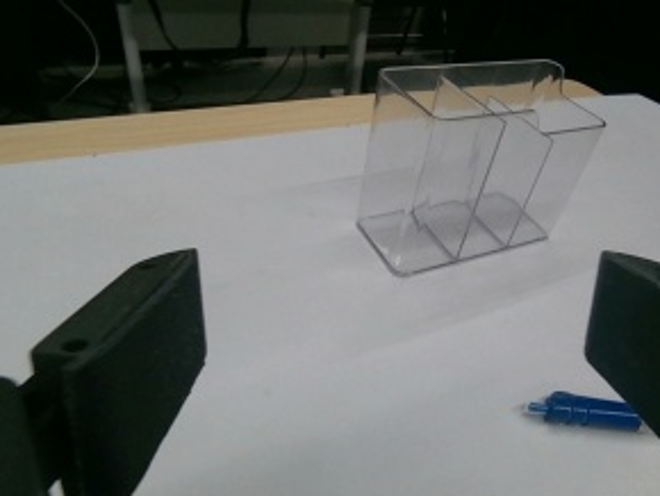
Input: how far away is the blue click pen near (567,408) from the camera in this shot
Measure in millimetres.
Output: About 231 millimetres from the camera.
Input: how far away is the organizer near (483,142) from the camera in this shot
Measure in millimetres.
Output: About 249 millimetres from the camera.
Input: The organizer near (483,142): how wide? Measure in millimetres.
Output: My estimate is 134 millimetres.
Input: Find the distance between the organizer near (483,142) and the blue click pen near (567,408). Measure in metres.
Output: Straight line: 0.136 metres.
